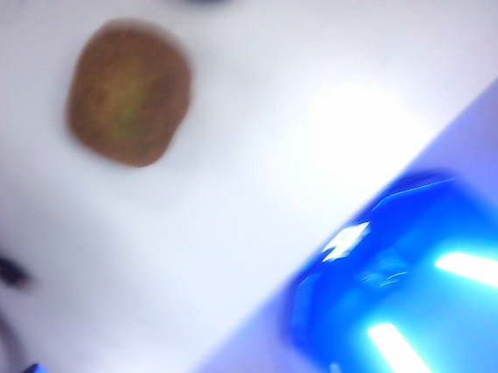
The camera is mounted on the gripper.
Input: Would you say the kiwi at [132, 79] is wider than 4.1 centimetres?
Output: yes
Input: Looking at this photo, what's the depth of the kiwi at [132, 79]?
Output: The depth is 181 millimetres.
